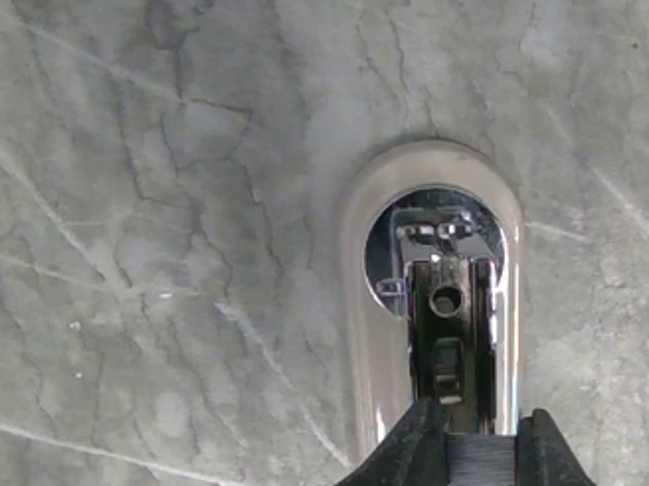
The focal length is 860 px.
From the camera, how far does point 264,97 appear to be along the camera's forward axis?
171mm

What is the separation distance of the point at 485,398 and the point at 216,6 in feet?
0.283

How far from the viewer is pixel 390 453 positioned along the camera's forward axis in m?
0.116

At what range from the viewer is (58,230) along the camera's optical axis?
7.00 inches

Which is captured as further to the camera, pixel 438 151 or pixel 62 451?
pixel 62 451

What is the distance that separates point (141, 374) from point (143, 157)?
4.4 cm

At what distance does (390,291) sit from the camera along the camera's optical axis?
172 mm

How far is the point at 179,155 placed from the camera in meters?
0.174

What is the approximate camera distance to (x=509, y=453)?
0.133 meters

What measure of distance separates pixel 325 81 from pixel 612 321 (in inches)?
3.07

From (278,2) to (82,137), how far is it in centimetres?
4.4

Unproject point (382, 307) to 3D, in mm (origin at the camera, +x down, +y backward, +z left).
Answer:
(13, -176, -12)

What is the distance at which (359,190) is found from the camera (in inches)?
6.71

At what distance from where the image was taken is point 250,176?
0.174 metres

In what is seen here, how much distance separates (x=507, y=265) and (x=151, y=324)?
72mm

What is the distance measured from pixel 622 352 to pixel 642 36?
0.068 m

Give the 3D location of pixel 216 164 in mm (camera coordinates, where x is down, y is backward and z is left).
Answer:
(-14, -174, 19)

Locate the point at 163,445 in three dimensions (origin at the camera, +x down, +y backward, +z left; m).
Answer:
(0.043, -0.187, 0.033)

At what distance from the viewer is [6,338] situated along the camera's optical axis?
0.183 meters
